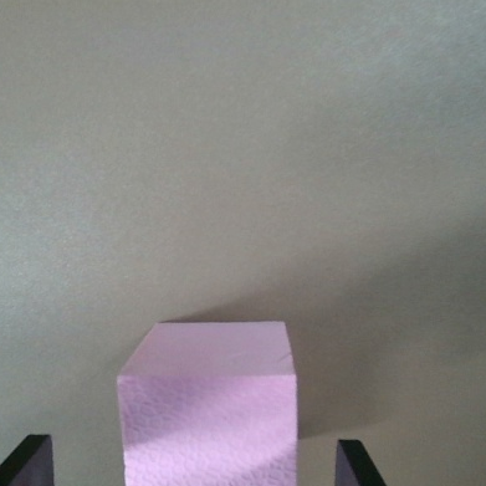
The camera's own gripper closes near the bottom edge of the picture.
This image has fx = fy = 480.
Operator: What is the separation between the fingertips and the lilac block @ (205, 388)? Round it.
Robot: 3cm
